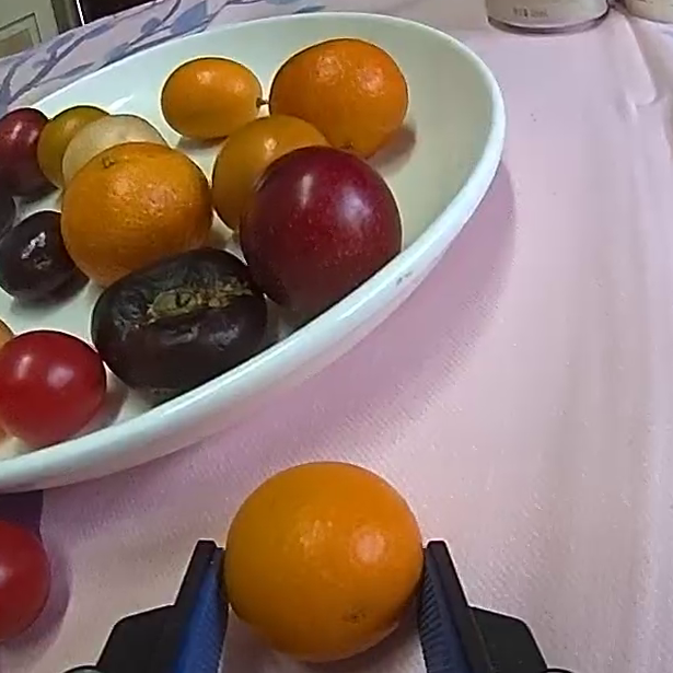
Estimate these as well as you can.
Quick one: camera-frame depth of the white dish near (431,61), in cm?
~21.8 centimetres

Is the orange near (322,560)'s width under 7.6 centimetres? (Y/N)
Y

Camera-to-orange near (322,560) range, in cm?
~10.4 centimetres

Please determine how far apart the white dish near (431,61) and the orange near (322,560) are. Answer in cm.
~18.8 centimetres

